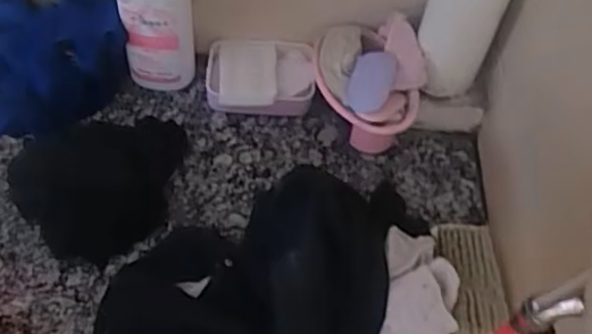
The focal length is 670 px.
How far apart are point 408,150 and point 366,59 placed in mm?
121

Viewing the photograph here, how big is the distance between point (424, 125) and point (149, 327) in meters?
0.410

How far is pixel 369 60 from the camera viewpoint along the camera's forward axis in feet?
2.444

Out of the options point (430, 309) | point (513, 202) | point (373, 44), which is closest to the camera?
point (430, 309)

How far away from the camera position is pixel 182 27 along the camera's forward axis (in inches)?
27.98

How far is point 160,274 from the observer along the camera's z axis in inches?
24.11

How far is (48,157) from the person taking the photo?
65.4 cm

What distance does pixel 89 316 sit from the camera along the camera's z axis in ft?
2.151

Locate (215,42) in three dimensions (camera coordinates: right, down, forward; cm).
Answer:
(-9.9, -15.2, 81.7)

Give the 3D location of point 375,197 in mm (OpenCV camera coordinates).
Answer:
(87, 33, 753)

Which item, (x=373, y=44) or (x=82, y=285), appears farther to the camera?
(x=373, y=44)

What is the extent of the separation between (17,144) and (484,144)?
52.7 cm

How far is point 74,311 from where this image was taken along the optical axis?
0.655 meters

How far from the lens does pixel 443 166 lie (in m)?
0.786

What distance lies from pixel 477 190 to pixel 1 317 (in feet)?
1.725

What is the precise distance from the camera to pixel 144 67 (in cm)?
77.8

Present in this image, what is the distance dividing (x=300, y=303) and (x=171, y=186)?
24.2 centimetres

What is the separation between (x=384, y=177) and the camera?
77.3cm

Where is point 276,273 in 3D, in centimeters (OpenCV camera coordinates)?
(-1.7, 9.4, 59.3)

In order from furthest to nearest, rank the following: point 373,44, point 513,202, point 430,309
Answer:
point 373,44 → point 513,202 → point 430,309

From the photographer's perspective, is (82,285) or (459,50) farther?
(459,50)

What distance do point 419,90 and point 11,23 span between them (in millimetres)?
462
